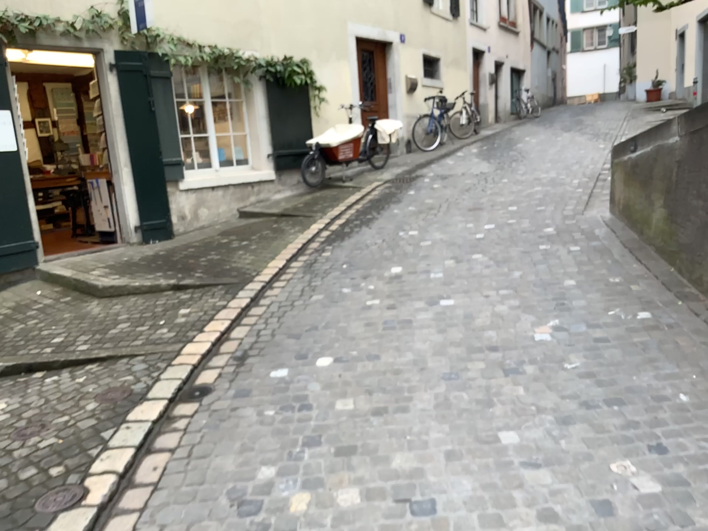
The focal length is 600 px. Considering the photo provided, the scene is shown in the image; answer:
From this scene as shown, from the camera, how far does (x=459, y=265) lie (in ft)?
16.2

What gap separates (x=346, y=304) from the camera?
4477 mm

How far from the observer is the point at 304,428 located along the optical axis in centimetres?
285

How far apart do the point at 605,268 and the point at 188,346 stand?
3.04m

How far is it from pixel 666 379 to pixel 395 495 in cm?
151

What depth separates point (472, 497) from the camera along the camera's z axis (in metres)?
2.23

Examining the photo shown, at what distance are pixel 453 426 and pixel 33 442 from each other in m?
2.04

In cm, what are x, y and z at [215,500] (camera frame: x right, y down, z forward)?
(-53, 94, 238)

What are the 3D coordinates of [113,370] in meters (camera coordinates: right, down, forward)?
(-1.46, 0.65, 3.71)

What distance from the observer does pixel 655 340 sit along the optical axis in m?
3.26

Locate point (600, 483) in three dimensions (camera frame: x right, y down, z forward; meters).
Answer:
(0.94, 0.82, 2.22)

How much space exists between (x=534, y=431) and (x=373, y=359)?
1139 millimetres

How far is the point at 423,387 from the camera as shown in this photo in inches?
122

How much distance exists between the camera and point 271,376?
3.47 meters

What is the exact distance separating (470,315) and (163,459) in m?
2.13

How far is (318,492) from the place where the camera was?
236 cm

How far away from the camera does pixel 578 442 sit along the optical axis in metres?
2.48

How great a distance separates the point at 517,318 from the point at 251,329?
6.00 ft
